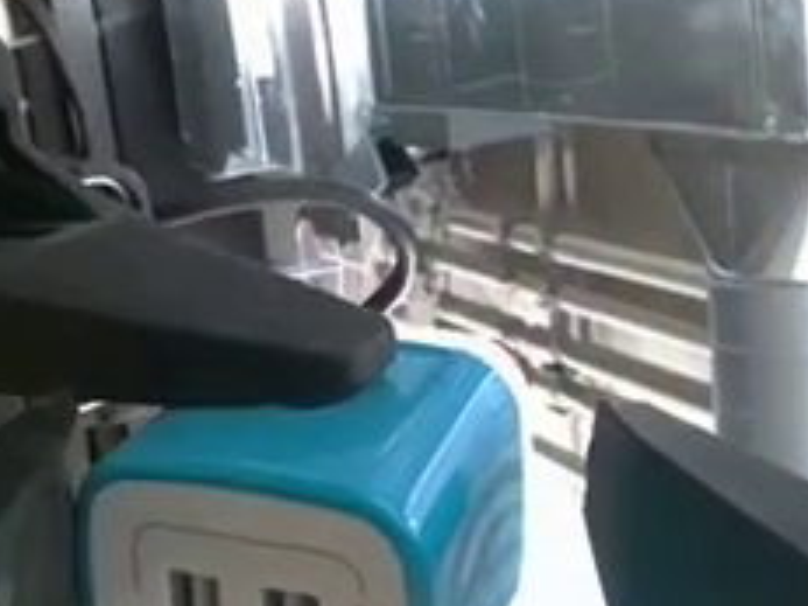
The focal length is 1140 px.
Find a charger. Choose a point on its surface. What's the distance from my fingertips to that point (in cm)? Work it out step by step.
Where the fingertips would meet: at (362, 457), depth ≈ 10.9 cm
Charger: at (302, 534), depth ≈ 8.3 cm
Forward = object depth − fingertip depth = 8.3 − 10.9 = -2.6 cm
Right of the fingertips ≈ -0.7 cm
Down from the fingertips ≈ 0.1 cm
Distance = √(forward² + right² + down²) = √((-2.6)² + (-0.7)² + 0.1²) = 2.7 cm
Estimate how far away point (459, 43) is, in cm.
280.1
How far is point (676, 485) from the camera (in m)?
0.086
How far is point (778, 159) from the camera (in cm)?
182.8
